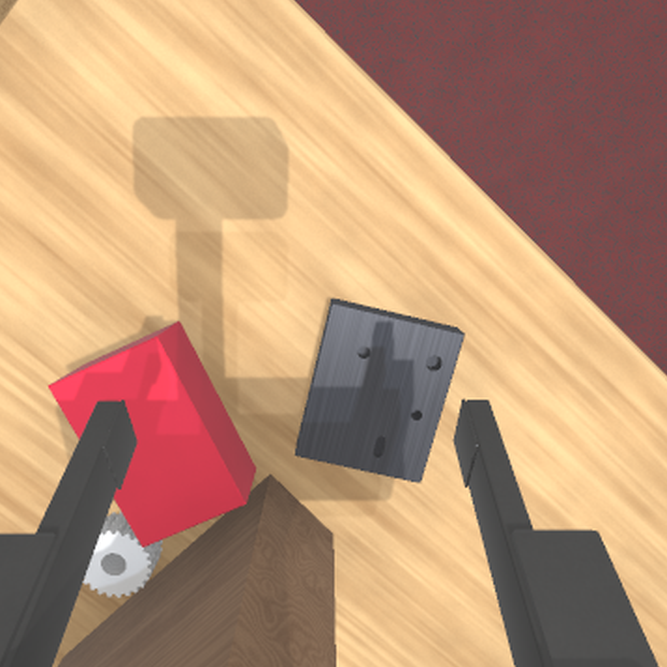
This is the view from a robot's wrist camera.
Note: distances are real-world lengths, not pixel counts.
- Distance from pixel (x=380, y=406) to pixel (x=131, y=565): 13.6 cm
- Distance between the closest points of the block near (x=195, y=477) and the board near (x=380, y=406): 2.3 cm
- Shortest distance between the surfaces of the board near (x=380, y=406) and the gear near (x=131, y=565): 8.1 cm
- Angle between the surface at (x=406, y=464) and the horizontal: 0 deg
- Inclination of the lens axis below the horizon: 78 deg
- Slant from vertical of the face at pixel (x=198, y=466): 90 deg
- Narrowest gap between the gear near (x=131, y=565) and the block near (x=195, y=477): 1.1 cm
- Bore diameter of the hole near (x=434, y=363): 0.7 cm
